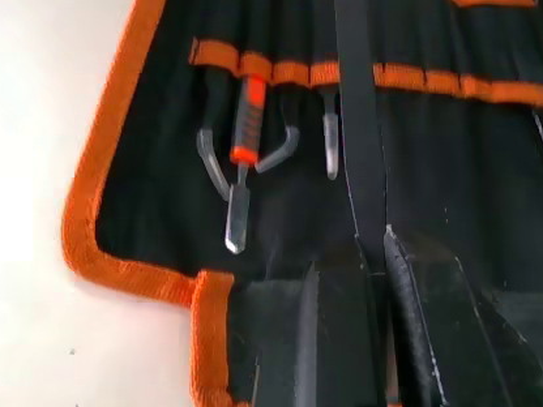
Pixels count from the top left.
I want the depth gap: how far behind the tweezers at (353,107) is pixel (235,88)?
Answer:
100 mm more distance.
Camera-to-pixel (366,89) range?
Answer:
About 114 mm.
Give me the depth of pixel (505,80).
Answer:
It's 223 mm away.
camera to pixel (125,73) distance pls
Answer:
It's roughly 194 mm from the lens.
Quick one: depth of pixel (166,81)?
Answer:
Maybe 202 mm.
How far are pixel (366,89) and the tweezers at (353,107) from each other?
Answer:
Looks like 6 mm.
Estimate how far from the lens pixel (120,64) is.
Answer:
Depth: 194 mm.
